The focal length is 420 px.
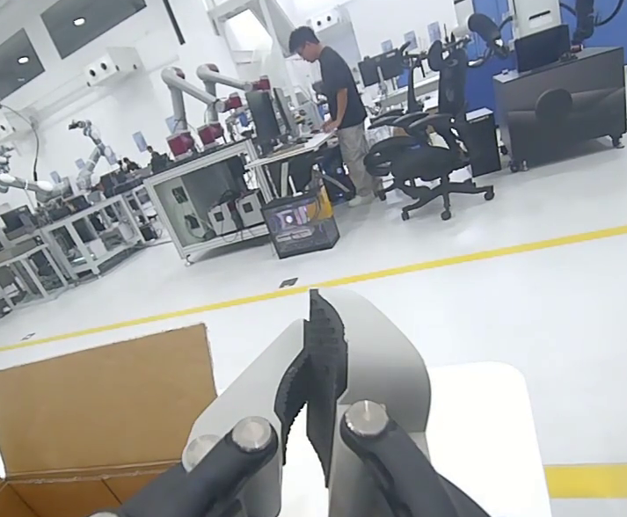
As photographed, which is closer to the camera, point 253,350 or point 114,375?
point 114,375

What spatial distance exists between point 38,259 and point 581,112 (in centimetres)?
567.2

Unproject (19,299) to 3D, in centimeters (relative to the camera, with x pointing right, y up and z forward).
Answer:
(-361.3, -50.3, 501.0)

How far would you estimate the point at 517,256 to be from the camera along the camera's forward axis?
2179mm

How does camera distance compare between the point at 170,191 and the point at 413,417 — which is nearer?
the point at 413,417

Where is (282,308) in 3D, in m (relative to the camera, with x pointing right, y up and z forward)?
(-0.213, -0.313, 2.519)

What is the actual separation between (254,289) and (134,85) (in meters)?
4.930

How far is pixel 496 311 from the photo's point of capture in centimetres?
178.9

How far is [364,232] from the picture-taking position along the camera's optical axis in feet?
10.870

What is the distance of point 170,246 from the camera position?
5.106 metres

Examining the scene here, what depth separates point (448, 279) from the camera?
220.5cm

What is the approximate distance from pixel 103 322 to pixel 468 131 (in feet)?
10.718

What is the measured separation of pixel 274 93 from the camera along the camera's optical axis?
3492 mm

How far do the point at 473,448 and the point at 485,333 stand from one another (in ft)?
4.369

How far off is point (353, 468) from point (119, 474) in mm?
398

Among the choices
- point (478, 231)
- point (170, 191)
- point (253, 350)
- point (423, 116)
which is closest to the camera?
point (253, 350)

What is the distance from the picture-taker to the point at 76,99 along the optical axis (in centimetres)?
666.0

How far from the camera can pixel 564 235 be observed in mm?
2226

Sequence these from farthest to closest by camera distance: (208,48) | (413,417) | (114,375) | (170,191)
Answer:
(208,48)
(170,191)
(114,375)
(413,417)

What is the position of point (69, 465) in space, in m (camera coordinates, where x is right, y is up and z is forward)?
(-0.255, -0.213, 0.400)

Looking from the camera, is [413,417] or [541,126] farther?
[541,126]

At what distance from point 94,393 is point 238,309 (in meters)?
2.352

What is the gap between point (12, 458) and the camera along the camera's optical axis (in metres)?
0.428
